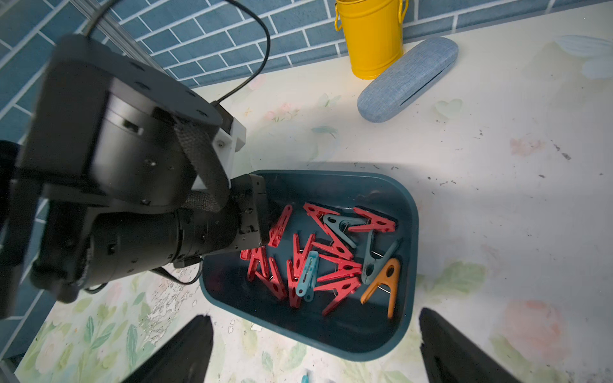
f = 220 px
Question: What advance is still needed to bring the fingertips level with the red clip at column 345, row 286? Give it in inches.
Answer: About 4.9 in.

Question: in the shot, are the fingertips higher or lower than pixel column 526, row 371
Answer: Higher.

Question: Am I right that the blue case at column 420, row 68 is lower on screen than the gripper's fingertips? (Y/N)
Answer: N.

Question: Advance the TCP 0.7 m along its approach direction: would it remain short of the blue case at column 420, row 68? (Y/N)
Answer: N.

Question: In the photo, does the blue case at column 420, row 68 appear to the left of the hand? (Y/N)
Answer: N.

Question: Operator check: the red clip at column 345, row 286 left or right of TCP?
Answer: Right.

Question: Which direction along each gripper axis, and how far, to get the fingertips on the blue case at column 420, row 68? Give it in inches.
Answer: Right: 6.2 in / up: 4.2 in / forward: 11.7 in.

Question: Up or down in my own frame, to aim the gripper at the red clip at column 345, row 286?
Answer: Down.

